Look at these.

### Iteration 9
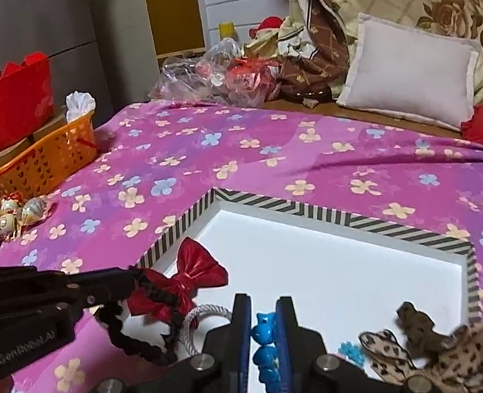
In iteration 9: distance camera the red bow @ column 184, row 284 Seen from the camera, the red bow @ column 184, row 284 lies at a depth of 0.285 m.
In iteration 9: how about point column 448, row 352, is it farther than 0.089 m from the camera Yes.

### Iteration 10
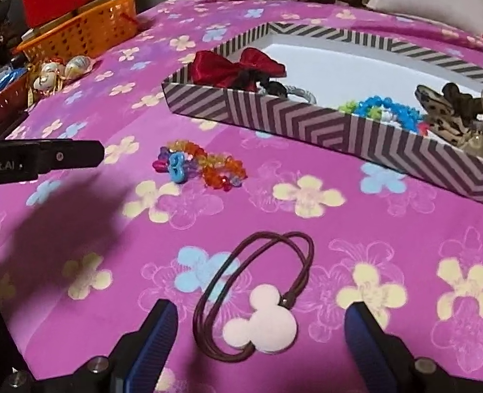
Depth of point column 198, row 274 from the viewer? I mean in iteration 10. Point column 198, row 274 lies at roughly 0.164 m from the camera.
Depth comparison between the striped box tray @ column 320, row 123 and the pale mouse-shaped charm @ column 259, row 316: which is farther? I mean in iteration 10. Between the striped box tray @ column 320, row 123 and the pale mouse-shaped charm @ column 259, row 316, the one lying at greater depth is the striped box tray.
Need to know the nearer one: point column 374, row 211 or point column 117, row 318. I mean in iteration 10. Comparing point column 374, row 211 with point column 117, row 318, the nearer to the camera is point column 117, row 318.
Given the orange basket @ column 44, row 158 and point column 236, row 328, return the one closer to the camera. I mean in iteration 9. Comparing how far the orange basket @ column 44, row 158 and point column 236, row 328 are from the camera, the nearer is point column 236, row 328.
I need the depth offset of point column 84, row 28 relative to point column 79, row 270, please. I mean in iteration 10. The camera's distance to point column 84, row 28 is greater than its distance to point column 79, row 270 by 0.346 m.
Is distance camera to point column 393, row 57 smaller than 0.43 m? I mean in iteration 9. No.
